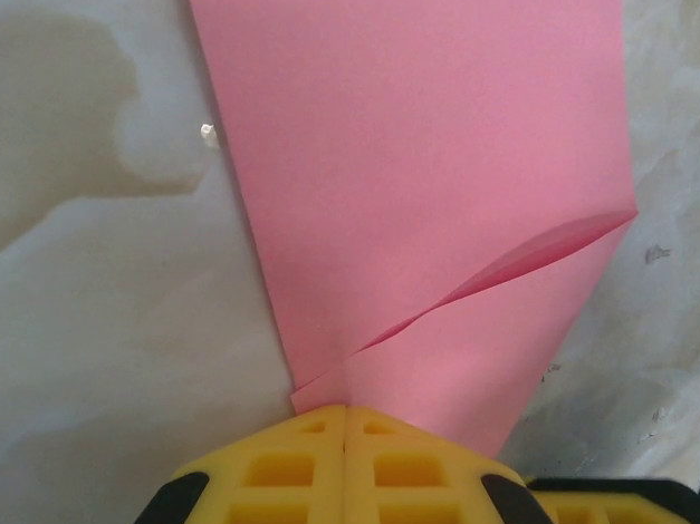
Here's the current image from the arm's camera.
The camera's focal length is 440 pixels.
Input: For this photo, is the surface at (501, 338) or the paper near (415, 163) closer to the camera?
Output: The paper near (415, 163)
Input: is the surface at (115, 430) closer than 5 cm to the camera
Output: No
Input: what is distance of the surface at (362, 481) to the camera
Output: 6.2 cm
